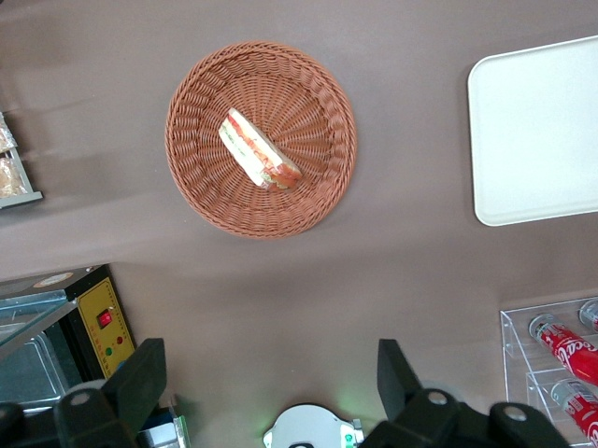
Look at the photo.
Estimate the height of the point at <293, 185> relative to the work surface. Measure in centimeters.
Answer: Its height is 1.6 cm.
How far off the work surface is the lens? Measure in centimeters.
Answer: It's 61.0 cm up.
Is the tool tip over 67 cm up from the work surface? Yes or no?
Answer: no
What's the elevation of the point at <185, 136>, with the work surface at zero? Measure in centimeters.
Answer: Its height is 2.9 cm.
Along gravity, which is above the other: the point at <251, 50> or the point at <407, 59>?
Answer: It's the point at <251, 50>.
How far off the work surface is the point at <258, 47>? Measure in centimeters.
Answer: It's 4.8 cm up.
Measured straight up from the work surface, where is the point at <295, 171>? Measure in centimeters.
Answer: It's 2.7 cm up.
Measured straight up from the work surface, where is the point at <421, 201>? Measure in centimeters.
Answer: It's 0.0 cm up.
